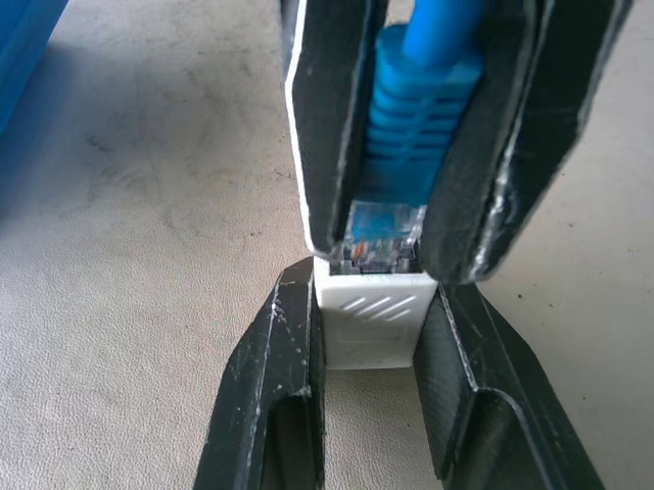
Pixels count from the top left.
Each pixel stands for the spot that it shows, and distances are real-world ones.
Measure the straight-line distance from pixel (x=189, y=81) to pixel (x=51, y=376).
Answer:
4.0 in
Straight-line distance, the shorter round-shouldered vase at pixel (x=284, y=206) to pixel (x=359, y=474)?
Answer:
I don't see any shorter round-shouldered vase in this image.
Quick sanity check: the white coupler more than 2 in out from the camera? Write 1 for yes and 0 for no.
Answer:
1
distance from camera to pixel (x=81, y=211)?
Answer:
4.4 in
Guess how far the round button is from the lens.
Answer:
I don't see a round button.
